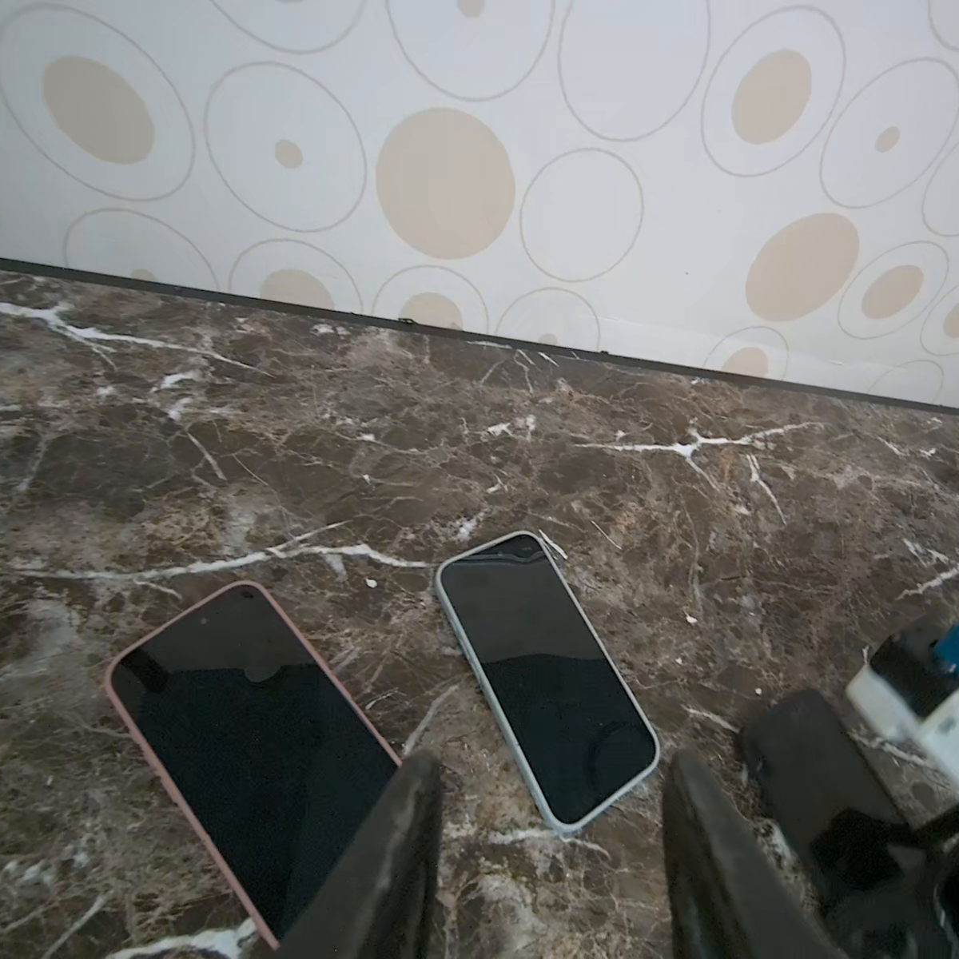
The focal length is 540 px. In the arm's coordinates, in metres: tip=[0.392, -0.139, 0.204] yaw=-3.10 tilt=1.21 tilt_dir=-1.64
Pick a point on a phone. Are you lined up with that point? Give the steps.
Phone: pixel (580, 734)
Where the gripper would land if lowered straight down: (422, 911)
Offset right in the image: about 0.072 m
Offset up in the image: about 0.071 m
Image right, in the arm's axes = (cos(yaw), sin(yaw)) = (cos(-3.10), sin(-3.10)) = (-0.999, -0.042)
Image up, in the arm's axes = (-sin(yaw), cos(yaw)) = (0.042, -0.999)
Move = offset right * image right + offset up * image up = 0.072 * (-0.999, -0.042) + 0.071 * (0.042, -0.999) = (-0.069, -0.074) m
Goal = tip + move = (0.392, -0.139) + (-0.069, -0.074) = (0.323, -0.213) m
Length of the move = sqrt((-0.069)^2 + (-0.074)^2) = 0.101 m
Lined up (within 0.02 m)? 0.101 >= 0.02, so no
